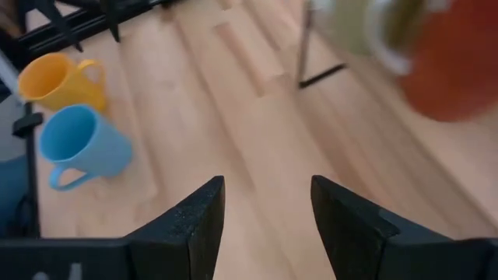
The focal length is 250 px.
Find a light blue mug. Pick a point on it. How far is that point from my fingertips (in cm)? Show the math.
Where the fingertips would meet: at (271, 185), depth: about 10.9 cm
Light blue mug: at (80, 138), depth: about 39.0 cm
Ahead = object depth - fingertip depth = 39.0 - 10.9 = 28.1 cm
Right of the fingertips: about -27.0 cm
Down from the fingertips: about -2.5 cm
Total distance = sqrt(ahead^2 + right^2 + down^2) = sqrt(28.1^2 + (-27.0)^2 + (-2.5)^2) = 39.0 cm
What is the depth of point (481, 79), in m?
0.163
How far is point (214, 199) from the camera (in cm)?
8.1
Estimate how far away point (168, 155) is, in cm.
41.3
